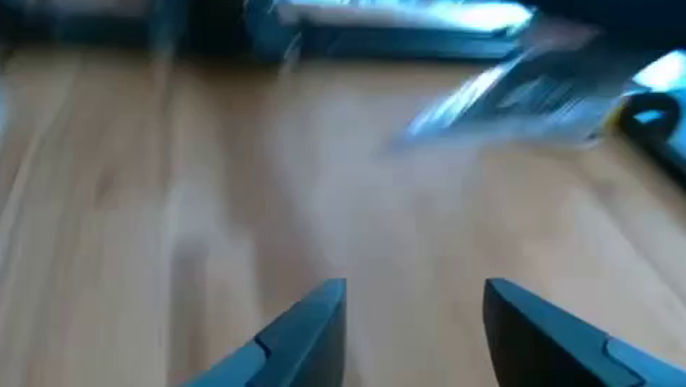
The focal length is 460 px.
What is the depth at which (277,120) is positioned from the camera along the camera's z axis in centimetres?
37.0

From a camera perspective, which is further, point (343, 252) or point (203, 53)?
point (203, 53)

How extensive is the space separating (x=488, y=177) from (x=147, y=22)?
12.44 inches

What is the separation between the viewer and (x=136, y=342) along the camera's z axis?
220 mm

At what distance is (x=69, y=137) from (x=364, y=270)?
0.712ft

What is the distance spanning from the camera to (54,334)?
218 mm

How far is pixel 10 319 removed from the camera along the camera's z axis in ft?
0.725

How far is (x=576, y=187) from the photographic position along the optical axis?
359 mm

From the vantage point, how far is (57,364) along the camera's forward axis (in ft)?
0.681

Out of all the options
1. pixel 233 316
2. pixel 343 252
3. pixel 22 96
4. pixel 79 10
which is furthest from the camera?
pixel 79 10

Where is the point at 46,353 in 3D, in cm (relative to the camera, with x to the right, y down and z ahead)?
(-13.2, 7.1, 21.1)

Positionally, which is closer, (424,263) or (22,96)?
(424,263)

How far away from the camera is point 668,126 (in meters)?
0.442

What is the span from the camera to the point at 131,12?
0.410 m

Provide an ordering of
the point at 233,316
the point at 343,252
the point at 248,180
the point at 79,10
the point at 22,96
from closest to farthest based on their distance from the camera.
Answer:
the point at 233,316, the point at 343,252, the point at 248,180, the point at 22,96, the point at 79,10

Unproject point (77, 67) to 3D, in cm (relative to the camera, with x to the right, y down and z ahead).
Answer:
(-20.8, -9.9, 38.4)

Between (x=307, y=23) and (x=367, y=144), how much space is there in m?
0.154

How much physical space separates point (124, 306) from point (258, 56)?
27.4 centimetres

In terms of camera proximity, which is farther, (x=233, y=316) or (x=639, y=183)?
(x=639, y=183)

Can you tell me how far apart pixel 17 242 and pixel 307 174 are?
0.553 ft

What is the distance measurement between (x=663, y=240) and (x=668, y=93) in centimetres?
20.3

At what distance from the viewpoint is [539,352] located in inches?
2.85

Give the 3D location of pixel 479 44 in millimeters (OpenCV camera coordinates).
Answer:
(150, -162, 501)
